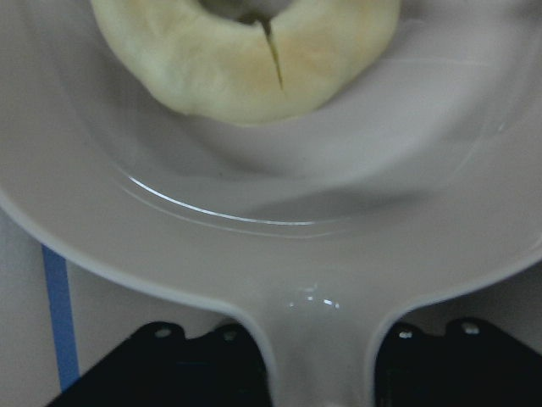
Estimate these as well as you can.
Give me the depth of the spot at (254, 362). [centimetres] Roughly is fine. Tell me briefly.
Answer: Along the camera's viewing axis, the spot at (254, 362) is 10 cm out.
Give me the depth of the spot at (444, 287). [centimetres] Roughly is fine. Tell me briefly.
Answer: From the viewpoint of this photo, the spot at (444, 287) is 13 cm away.
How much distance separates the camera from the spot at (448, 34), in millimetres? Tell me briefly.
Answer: From the viewpoint of this photo, the spot at (448, 34) is 161 mm away.
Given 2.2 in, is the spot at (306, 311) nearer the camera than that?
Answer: No.
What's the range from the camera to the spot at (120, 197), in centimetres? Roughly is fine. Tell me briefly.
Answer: In camera coordinates, the spot at (120, 197) has a depth of 16 cm.
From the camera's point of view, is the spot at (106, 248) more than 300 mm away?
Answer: No.
